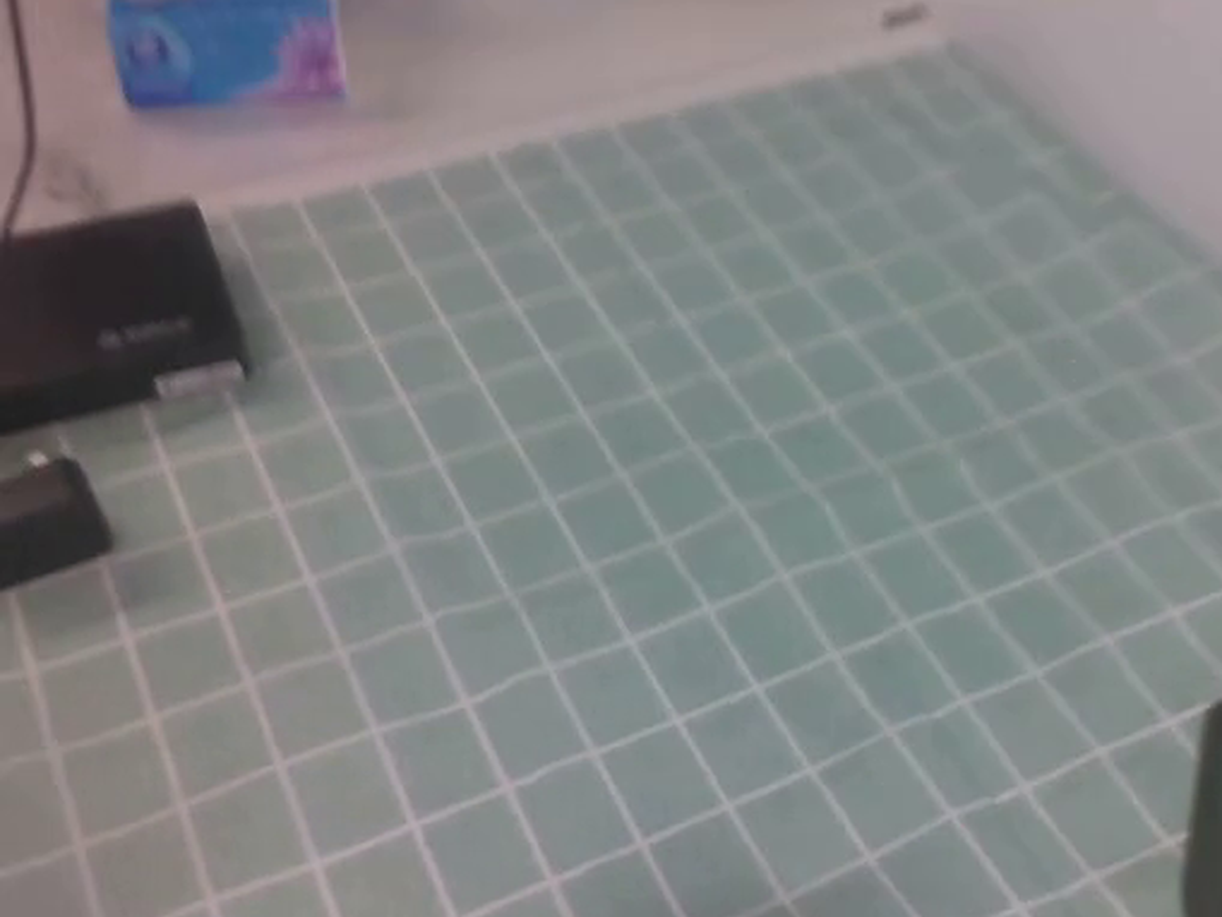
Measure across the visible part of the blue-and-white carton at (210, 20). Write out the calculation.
Real span ≈ 13.8 cm
Edge pixels: (109, 27), (337, 13)
Apparent span = √((337 - 109)² + (27 - 13)²) = 228 px
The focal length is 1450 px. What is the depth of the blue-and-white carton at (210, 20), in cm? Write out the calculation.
Distance = focal length × real span / apparent span = 1450 × 13.8 / 228 = 87.8 cm
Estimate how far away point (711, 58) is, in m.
1.02
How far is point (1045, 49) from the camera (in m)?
0.98
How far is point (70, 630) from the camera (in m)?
0.65
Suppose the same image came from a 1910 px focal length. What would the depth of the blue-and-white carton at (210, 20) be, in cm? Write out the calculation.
Distance = focal length × real span / apparent span = 1910 × 13.8 / 228 = 115.6 cm
